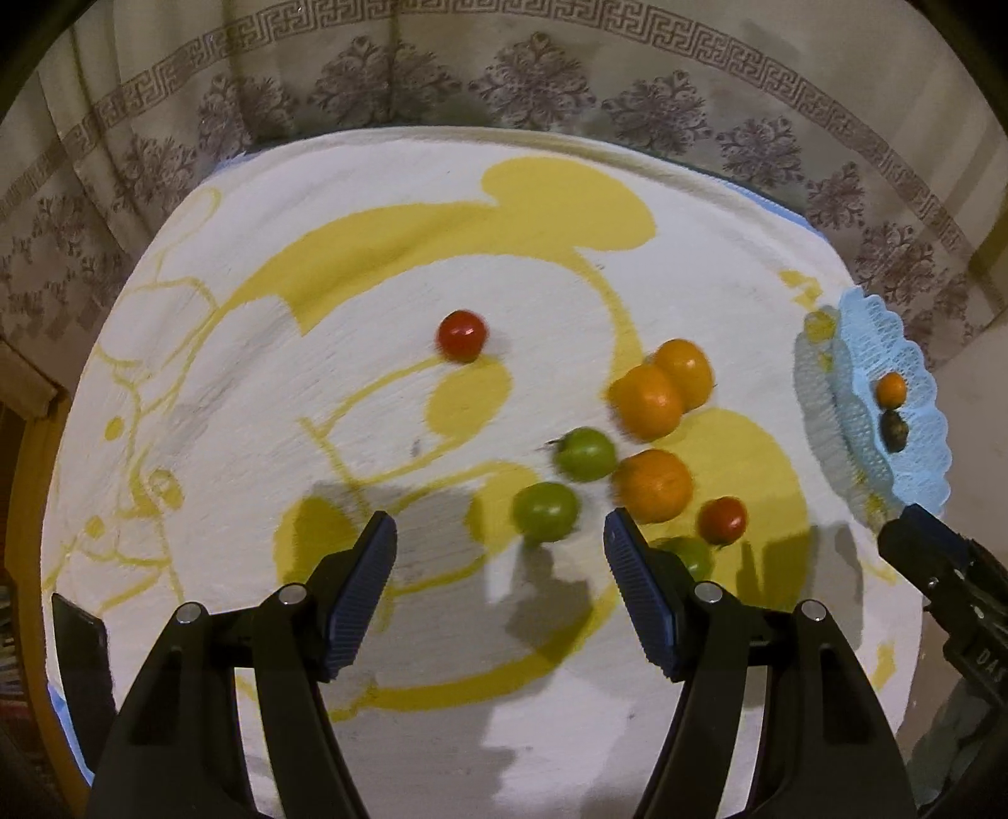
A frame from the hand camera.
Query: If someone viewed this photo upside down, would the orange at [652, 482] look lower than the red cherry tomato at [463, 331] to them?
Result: no
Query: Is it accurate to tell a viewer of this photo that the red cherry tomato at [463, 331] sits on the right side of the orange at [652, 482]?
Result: no
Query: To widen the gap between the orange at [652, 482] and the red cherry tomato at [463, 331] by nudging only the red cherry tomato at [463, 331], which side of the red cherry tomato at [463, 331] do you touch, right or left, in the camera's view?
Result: right
